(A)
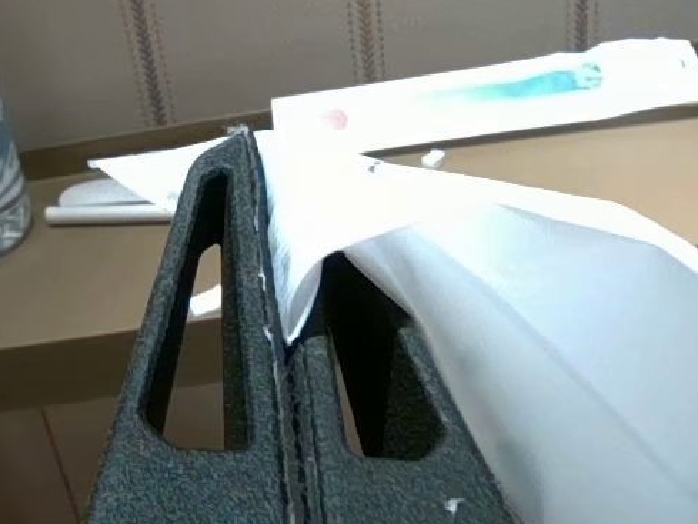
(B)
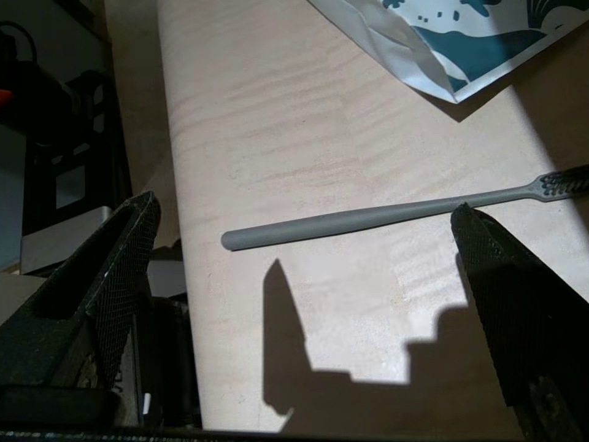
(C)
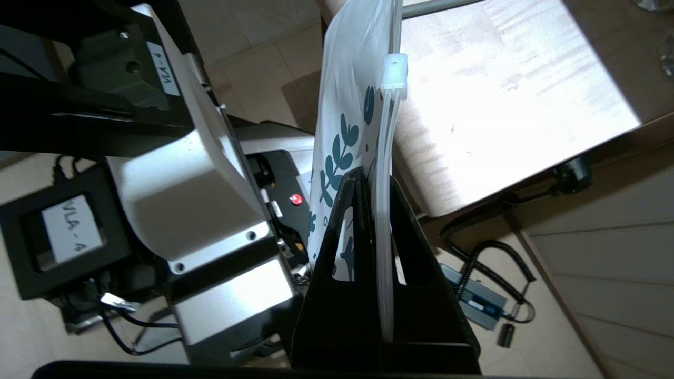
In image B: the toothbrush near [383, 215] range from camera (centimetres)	20
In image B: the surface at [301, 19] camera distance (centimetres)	26
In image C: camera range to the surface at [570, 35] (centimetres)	33
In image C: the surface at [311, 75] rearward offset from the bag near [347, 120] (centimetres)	105
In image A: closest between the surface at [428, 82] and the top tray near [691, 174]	top tray near [691, 174]
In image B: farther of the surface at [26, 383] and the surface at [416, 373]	surface at [416, 373]
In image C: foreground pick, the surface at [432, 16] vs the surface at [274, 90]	surface at [432, 16]
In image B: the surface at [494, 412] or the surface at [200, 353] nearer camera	surface at [494, 412]
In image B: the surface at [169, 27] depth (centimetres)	32
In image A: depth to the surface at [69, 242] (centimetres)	44
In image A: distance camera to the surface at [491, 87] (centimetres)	48
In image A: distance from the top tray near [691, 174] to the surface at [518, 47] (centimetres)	15
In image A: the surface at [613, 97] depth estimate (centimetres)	47
